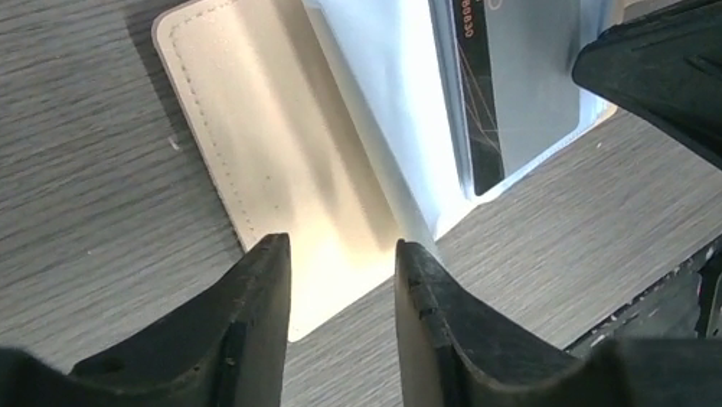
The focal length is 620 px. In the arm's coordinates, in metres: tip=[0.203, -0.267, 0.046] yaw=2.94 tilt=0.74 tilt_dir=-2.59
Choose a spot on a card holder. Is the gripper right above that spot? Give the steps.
Card holder: pixel (301, 163)
Where the gripper would land: (273, 199)
Error right in the image ≈ 0.009 m
Error up in the image ≈ 0.009 m
Image right, in the arm's axes = (cos(yaw), sin(yaw)) = (cos(2.94), sin(2.94)) = (-0.980, 0.200)
Image up, in the arm's axes = (-sin(yaw), cos(yaw)) = (-0.200, -0.980)
Move = error right · image right + error up · image up = 0.009 · (-0.980, 0.200) + 0.009 · (-0.200, -0.980) = (-0.011, -0.007) m
Target = tip + move = (0.203, -0.267) + (-0.011, -0.007) = (0.192, -0.274) m
Length of the move = √((-0.011)² + (-0.007)²) = 0.013 m
Lined up (within 0.02 m)? 0.013 < 0.02, so yes
